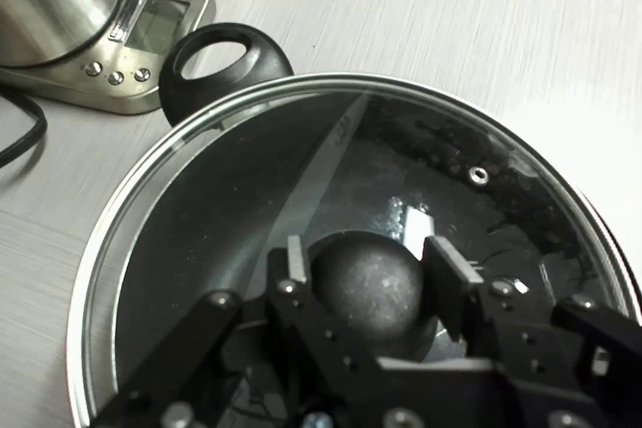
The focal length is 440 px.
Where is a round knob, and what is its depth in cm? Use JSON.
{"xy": [369, 291], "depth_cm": 15.3}
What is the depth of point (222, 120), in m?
0.227
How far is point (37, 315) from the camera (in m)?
0.335
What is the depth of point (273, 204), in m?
0.223
